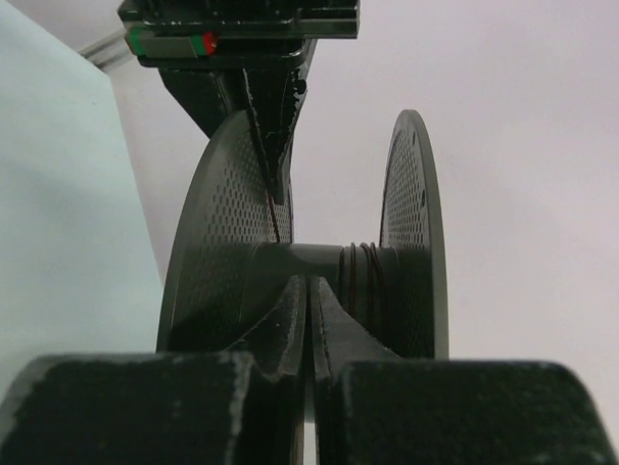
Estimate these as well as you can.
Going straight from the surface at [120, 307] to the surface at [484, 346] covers 40.5 centimetres.
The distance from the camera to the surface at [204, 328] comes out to 13.0 centimetres.
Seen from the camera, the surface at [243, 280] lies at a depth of 16.2 centimetres.
